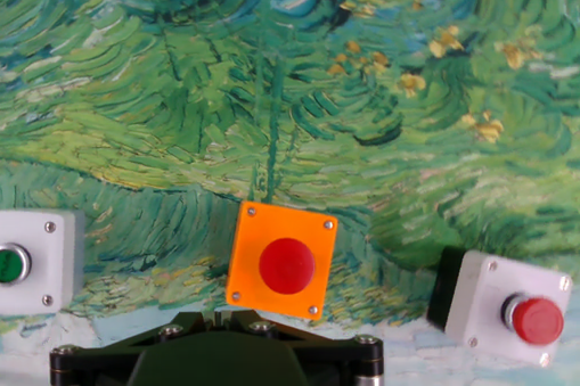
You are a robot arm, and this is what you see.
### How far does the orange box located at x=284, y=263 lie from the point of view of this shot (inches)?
The camera is 14.3 in from the orange box located at x=284, y=263.

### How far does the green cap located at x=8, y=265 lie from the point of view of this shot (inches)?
The camera is 14.2 in from the green cap located at x=8, y=265.

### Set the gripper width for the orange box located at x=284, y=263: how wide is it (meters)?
It measures about 0.073 m.

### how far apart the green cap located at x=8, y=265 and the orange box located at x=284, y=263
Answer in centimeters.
About 19.3 cm apart.

